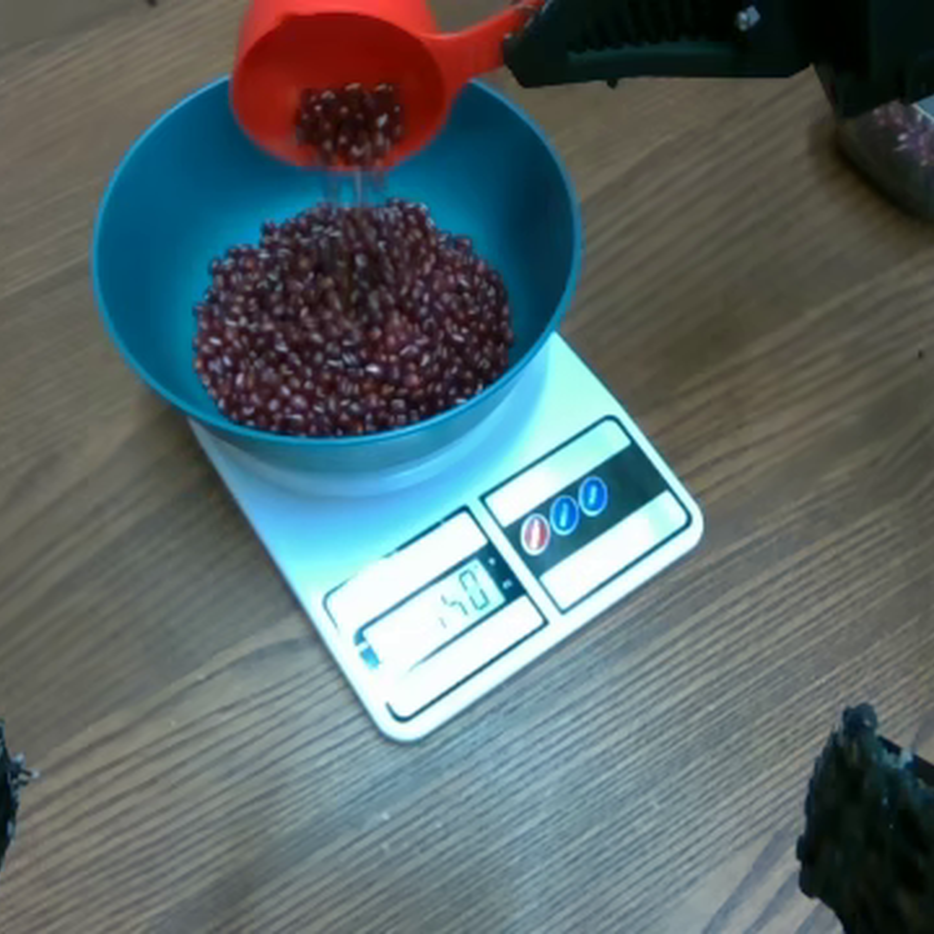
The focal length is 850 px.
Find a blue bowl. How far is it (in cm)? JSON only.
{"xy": [198, 185], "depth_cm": 33.3}
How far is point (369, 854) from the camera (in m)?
0.302
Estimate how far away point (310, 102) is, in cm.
25.0
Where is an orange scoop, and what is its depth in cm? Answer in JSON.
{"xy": [320, 42], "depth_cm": 23.4}
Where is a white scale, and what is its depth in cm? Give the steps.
Position in the image: (452, 559)
Edges: (296, 590), (606, 391)
Size in pixels = √((606 - 296)² + (590 - 391)²) = 368 px
True size ≈ 15.1 cm
Depth = focal length · true size / size in pixels = 850 · 15.1 / 368 = 34.9 cm
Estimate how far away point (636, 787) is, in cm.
31.0
